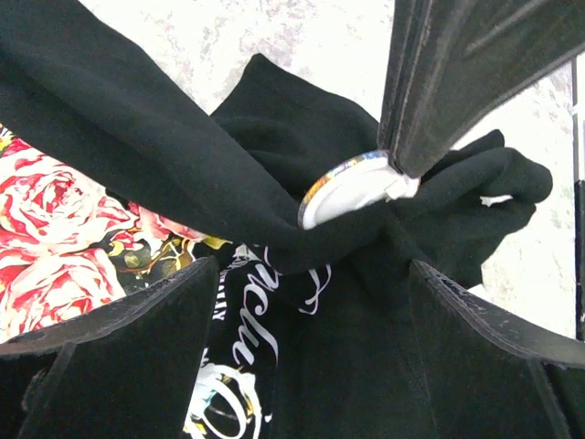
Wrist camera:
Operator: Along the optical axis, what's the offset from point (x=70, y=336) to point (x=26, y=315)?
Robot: Point (x=26, y=315) is farther by 137mm.
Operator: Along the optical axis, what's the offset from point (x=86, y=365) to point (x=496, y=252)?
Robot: Point (x=496, y=252) is farther by 198mm.
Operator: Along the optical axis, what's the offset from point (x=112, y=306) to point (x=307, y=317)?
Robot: Point (x=307, y=317) is farther by 130mm.
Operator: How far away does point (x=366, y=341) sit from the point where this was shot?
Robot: Roughly 229mm.
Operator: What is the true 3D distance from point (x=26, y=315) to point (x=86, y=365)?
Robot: They're about 175mm apart.
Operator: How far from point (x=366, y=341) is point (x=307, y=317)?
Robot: Best guess: 38mm.
